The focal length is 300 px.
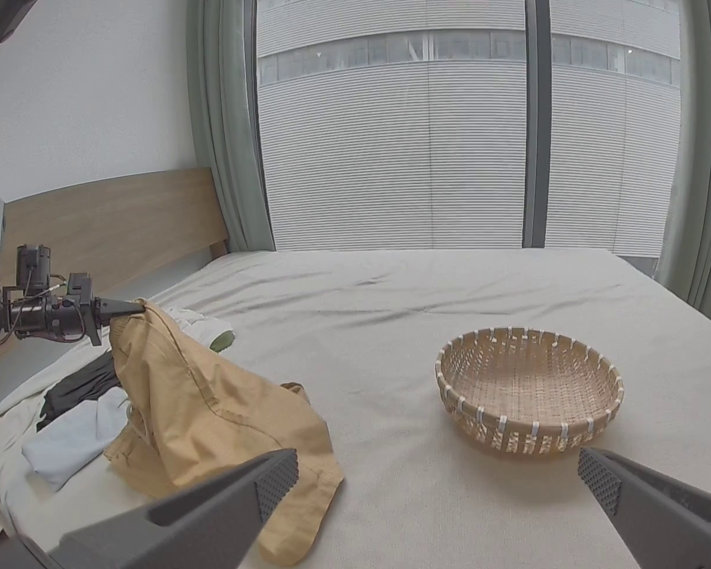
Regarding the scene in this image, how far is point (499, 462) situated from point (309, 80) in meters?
1.71

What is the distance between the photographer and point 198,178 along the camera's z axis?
147.9 centimetres

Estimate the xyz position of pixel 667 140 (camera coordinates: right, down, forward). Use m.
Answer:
(1.379, -0.715, 0.848)

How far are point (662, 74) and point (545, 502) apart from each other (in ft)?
5.79

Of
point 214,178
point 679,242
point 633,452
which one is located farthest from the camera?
point 214,178

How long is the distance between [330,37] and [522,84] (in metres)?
0.96

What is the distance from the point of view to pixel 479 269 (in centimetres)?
101.6

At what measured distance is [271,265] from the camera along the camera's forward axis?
137.2 cm

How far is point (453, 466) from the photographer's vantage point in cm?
33.2

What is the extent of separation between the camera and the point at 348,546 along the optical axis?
0.27 meters

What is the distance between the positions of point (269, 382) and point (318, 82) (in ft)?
4.86

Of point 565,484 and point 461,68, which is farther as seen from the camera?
point 461,68

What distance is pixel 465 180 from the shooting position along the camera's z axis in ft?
4.41

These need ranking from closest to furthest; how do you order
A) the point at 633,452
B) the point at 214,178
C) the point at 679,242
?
the point at 633,452 → the point at 679,242 → the point at 214,178

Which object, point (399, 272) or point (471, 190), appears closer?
point (399, 272)

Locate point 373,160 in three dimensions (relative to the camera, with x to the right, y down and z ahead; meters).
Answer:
(0.068, -0.599, 1.442)

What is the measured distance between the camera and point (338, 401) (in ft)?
1.65

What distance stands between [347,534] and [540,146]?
144.0 cm

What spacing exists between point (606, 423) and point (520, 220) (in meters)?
1.28

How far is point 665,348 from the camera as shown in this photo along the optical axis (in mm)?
413

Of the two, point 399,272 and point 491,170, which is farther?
point 491,170

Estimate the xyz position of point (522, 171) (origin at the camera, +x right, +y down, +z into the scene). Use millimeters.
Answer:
(763, -555, 1254)

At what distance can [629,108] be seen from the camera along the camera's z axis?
88.6 cm
